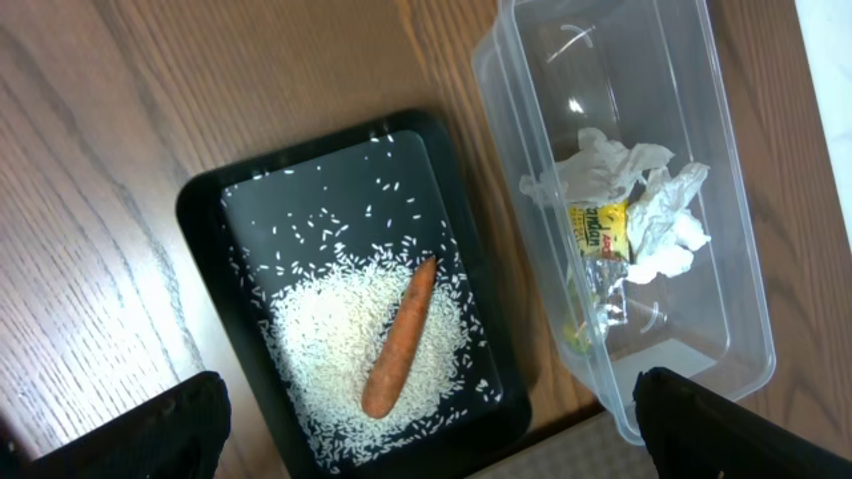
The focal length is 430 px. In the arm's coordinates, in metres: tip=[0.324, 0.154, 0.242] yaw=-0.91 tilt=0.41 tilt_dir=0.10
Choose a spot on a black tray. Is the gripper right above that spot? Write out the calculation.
Black tray: pixel (244, 198)
Where the gripper would land: (354, 247)
Offset right in the image ≈ -0.080 m
Offset up in the image ≈ 0.037 m
Image right, in the arm's axes = (cos(yaw), sin(yaw)) = (cos(-0.91), sin(-0.91)) = (0.614, -0.790)
Image up, in the arm's axes = (-sin(yaw), cos(yaw)) = (0.790, 0.614)
Move = offset right × image right + offset up × image up = -0.080 × (0.614, -0.790) + 0.037 × (0.790, 0.614) = (-0.020, 0.086) m
Goal = tip + move = (0.324, 0.154) + (-0.020, 0.086) = (0.304, 0.240) m
Distance to move = √((-0.020)² + 0.086²) = 0.088 m
Lined up (within 0.02 m)? 0.088 ≥ 0.02, so no
